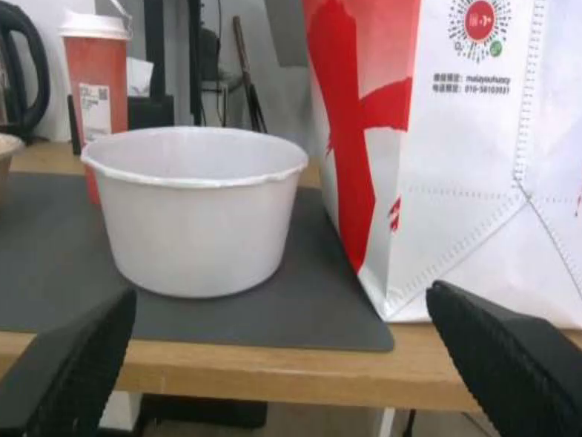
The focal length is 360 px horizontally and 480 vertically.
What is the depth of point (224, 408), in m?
1.279
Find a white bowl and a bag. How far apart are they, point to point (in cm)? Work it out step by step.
White bowl: at (195, 206), depth ≈ 29.7 cm
Bag: at (488, 153), depth ≈ 29.1 cm
Offset in the image plane ≈ 24.2 cm
Depth offset = 29.7 - 29.1 = 0.6 cm
Distance = sqrt(offset in the image plane^2 + depth offset^2) = sqrt(24.2^2 + 0.6^2) = 24.2 cm
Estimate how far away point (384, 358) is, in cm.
28.9
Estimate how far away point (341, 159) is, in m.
0.364
